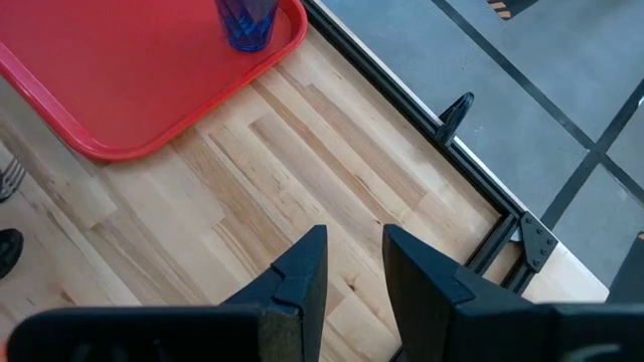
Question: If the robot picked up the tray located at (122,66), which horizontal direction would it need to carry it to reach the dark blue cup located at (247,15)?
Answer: right

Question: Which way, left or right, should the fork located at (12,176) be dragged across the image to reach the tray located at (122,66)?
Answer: right

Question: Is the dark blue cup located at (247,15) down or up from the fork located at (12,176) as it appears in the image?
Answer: up

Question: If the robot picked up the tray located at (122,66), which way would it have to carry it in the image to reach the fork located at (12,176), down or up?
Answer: down

